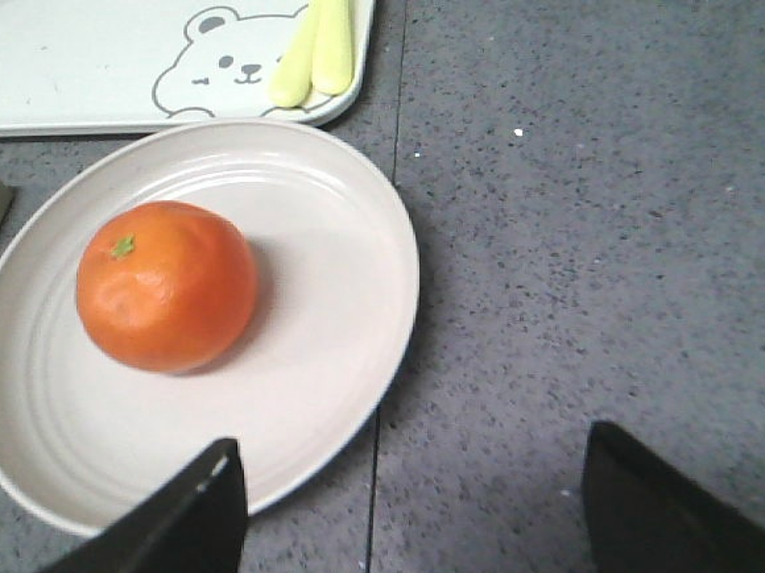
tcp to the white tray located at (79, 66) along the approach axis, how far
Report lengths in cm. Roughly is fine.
33

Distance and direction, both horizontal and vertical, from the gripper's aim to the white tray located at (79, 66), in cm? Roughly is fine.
21 to the left, 6 up

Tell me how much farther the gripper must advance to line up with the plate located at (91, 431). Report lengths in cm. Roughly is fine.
14

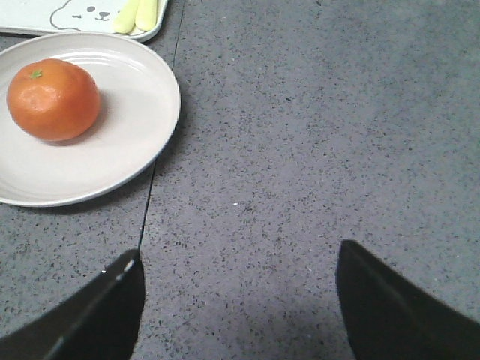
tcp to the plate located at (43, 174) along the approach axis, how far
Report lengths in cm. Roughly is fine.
19

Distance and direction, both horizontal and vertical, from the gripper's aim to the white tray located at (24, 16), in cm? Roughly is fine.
25 to the left, 9 up

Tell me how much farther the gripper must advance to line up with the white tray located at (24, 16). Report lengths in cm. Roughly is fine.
36

